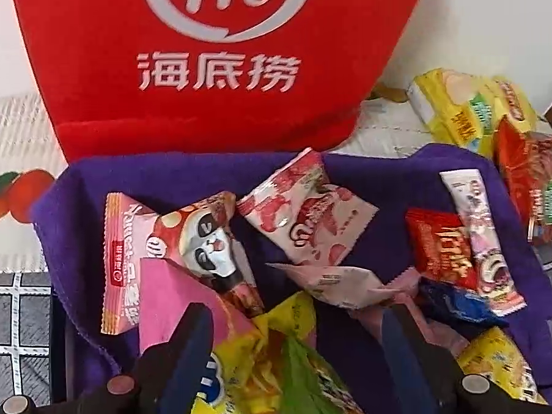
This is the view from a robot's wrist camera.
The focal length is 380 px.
> Can I get the width of the pale pink snack packet @ x=315, y=219?
72 mm
> How far back from the lens is the pale pink snack packet @ x=315, y=219?
244 mm
